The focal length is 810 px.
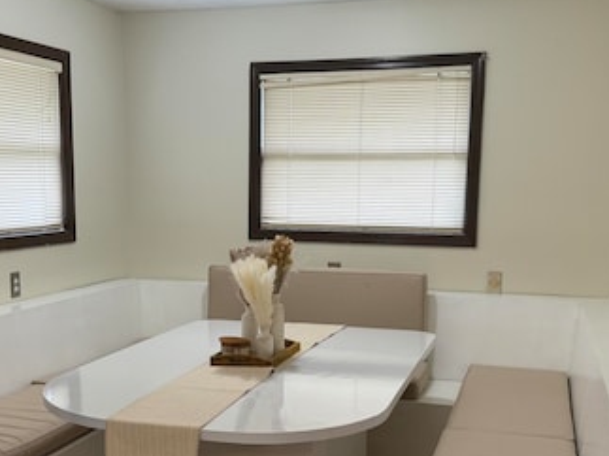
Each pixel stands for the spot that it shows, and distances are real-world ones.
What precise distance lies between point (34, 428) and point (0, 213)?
4.13 feet

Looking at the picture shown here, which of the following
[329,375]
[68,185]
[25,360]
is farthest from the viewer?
[68,185]

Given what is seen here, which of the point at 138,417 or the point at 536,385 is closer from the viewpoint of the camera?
the point at 138,417

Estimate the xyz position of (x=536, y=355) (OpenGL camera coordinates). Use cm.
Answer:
(118, -66, -418)

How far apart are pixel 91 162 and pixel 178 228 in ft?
2.20

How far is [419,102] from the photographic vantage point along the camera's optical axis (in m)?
4.46

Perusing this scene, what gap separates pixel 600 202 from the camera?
4257mm

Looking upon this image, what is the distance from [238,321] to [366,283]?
702 mm

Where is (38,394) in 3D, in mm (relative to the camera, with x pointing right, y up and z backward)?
(-1146, -718, -3373)

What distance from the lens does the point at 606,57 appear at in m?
4.20

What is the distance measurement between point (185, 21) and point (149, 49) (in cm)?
28

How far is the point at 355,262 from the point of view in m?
4.57

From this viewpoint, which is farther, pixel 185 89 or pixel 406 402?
pixel 185 89

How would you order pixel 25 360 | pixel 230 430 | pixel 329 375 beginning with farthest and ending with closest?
1. pixel 25 360
2. pixel 329 375
3. pixel 230 430

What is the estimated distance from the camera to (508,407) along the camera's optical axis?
3.30m

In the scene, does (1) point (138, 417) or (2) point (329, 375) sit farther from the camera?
(2) point (329, 375)

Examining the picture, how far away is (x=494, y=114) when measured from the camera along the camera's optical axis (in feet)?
14.3

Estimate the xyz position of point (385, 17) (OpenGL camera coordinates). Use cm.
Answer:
(43, 112, -446)

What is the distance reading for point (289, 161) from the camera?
4.68m

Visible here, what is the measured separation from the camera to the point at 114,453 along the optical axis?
2.35 m

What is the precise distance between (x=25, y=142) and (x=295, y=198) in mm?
1533

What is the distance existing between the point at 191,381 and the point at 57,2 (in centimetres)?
237

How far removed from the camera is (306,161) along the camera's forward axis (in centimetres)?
465
